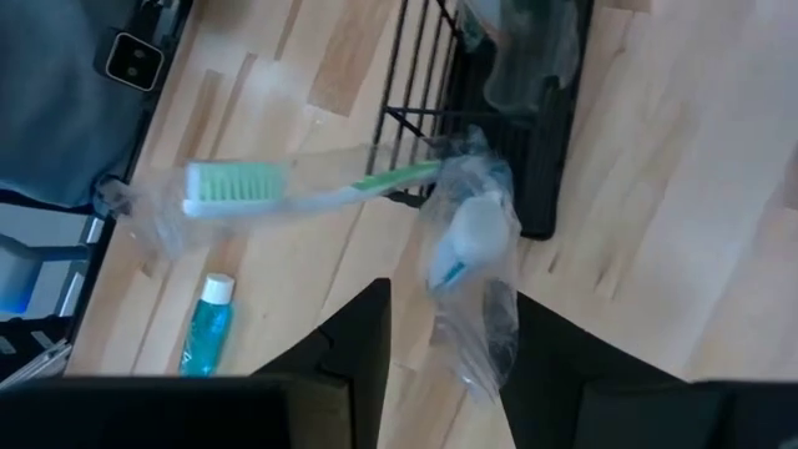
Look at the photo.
> Would you say my fingertips are to the right of the toothbrush at (233, 188)?
Yes
> Look at the toothbrush at (233, 188). Is the small bottle at (206, 336) farther from the camera than that, or closer?
Farther
> Which sideways move, left or right, lines the gripper up with the small bottle at (206, 336)?
Left
